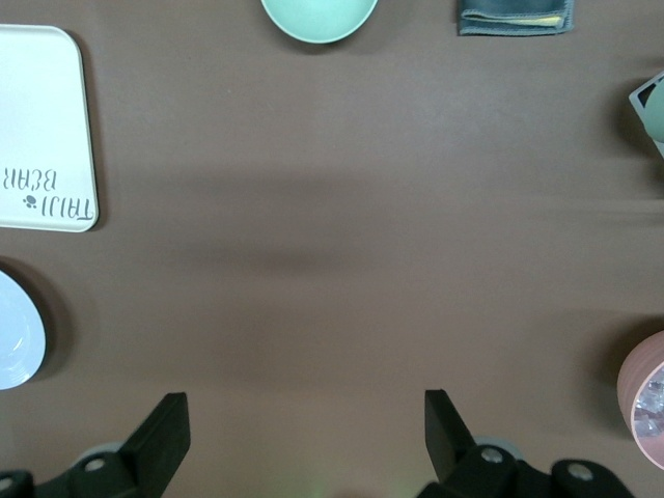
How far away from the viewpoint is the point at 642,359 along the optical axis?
48.2 cm

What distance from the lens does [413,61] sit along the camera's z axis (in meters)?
0.480

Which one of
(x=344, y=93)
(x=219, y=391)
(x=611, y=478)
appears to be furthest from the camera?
(x=219, y=391)

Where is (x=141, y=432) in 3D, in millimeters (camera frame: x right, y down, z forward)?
(-58, 54, 119)

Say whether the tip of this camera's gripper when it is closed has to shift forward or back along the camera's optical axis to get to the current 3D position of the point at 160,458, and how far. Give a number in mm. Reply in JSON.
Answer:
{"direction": "back", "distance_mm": 40}

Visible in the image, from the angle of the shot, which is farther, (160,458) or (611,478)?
(160,458)

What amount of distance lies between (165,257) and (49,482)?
50.7 cm

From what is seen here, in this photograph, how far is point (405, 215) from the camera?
52.9 centimetres

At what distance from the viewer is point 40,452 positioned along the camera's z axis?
2.299ft

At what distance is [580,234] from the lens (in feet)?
1.682

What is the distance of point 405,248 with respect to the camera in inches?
21.28

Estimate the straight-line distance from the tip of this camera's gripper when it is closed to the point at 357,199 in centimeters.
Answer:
38.9

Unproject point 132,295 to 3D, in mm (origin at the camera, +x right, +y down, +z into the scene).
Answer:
(-304, 67, 601)

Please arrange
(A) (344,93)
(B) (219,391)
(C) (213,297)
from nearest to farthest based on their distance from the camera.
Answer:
(A) (344,93) < (C) (213,297) < (B) (219,391)

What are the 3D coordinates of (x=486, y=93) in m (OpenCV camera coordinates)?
(0.183, -0.189, 0.481)

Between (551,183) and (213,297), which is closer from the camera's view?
(551,183)

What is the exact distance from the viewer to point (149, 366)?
63.1 centimetres

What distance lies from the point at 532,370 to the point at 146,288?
1.883ft

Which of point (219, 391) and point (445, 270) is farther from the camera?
point (219, 391)

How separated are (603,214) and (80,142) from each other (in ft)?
2.282

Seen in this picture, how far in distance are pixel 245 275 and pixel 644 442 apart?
1.814 feet

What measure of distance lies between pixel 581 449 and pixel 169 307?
0.651 metres

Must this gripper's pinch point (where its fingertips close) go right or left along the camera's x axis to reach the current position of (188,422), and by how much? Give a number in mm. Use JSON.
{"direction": "left", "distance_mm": 44}

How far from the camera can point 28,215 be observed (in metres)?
0.580

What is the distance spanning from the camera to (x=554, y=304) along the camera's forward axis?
540 mm

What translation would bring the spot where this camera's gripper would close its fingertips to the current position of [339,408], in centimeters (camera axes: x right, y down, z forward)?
(1.9, 18.2, 45.1)

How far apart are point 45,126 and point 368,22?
1.484 feet
